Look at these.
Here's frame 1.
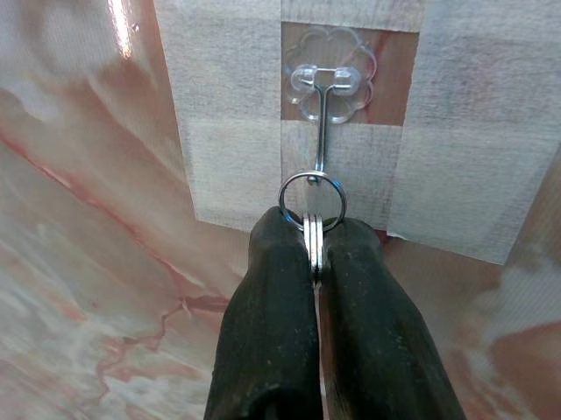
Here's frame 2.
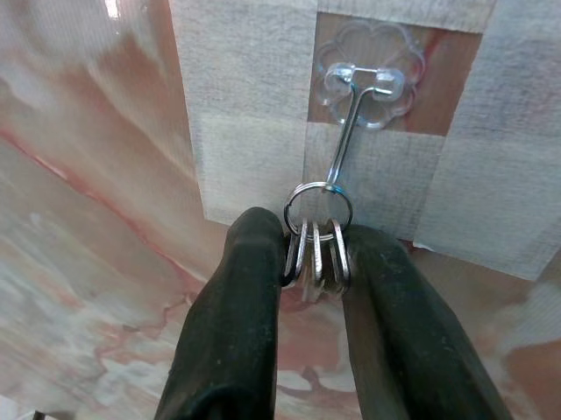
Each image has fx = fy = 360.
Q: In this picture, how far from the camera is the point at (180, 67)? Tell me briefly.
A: Roughly 9.1 centimetres from the viewpoint.
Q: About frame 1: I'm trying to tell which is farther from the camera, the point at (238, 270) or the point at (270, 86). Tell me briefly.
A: Farther: the point at (238, 270)
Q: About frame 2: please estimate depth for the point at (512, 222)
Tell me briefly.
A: 9.4 centimetres from the camera.
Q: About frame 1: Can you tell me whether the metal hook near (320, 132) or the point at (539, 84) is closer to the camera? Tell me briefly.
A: Going with the point at (539, 84).
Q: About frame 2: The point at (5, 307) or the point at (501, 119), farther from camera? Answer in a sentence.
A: I think the point at (5, 307).
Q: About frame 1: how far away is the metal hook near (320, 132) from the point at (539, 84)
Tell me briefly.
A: roughly 5.2 centimetres
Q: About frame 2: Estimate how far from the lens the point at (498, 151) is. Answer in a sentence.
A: I'd say 8.2 centimetres.
